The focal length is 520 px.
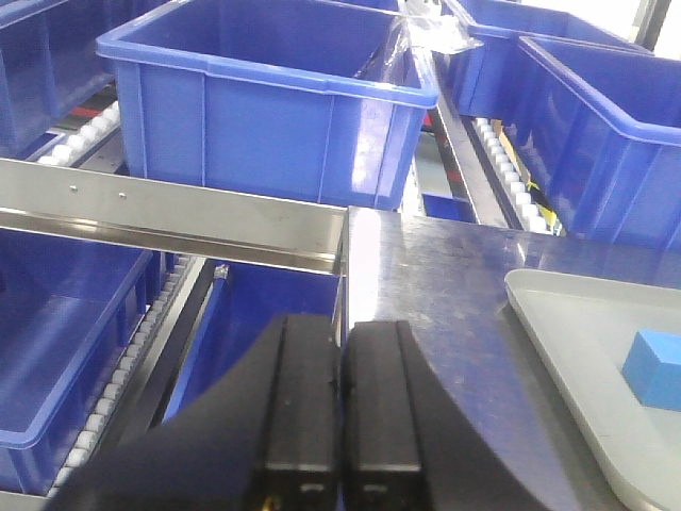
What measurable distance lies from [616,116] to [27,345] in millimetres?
1089

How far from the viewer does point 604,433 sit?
0.31 metres

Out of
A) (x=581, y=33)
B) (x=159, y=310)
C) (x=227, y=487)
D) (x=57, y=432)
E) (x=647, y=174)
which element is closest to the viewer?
(x=227, y=487)

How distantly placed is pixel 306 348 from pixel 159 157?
1.756 feet

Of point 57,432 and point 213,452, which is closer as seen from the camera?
point 213,452

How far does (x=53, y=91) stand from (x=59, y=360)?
22.52 inches

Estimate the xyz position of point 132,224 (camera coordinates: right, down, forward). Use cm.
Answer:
(-23.7, -1.2, 63.6)

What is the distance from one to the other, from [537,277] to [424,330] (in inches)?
5.28

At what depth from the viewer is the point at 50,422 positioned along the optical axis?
0.79 meters

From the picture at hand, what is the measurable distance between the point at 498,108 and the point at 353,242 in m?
0.61

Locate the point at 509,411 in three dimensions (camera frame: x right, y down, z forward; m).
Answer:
(0.112, 0.110, 0.329)

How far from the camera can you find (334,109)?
0.55 meters

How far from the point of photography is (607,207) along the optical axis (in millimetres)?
621

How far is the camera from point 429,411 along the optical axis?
0.09 meters

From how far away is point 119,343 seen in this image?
3.566 ft

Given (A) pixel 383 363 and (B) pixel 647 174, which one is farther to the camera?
(B) pixel 647 174

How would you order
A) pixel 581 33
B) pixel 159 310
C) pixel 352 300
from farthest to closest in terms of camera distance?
1. pixel 159 310
2. pixel 581 33
3. pixel 352 300

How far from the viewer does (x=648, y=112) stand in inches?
36.11

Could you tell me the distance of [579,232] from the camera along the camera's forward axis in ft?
2.08

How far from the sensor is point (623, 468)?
0.943 ft

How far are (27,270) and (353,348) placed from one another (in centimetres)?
123.2

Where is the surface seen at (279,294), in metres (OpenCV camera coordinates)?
(-0.114, 0.138, 1.197)

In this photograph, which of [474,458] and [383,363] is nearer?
[474,458]
